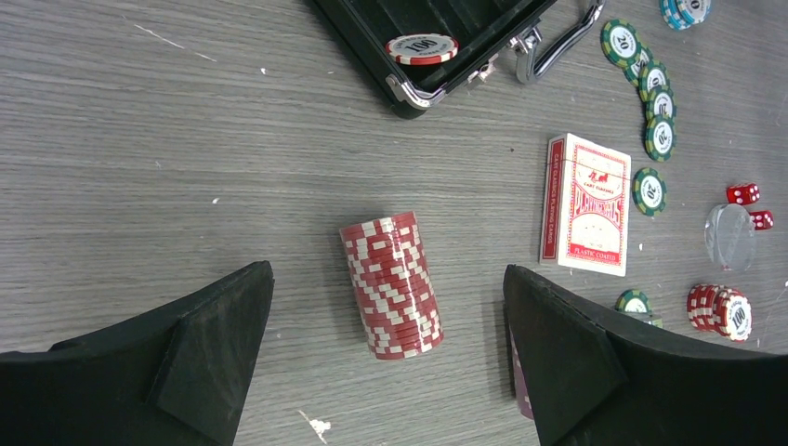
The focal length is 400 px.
Input: In this image, which is closer: the red chip roll at [381, 242] or the red die at [742, 192]?
A. the red chip roll B. the red die
Output: A.
